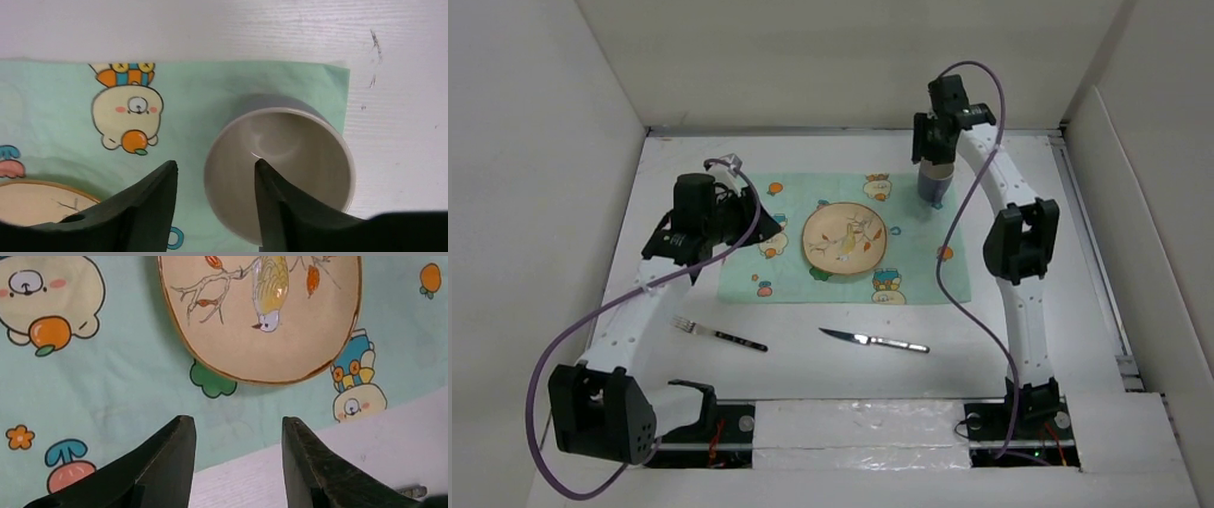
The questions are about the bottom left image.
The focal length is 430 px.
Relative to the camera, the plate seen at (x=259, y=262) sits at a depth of 35.3cm.
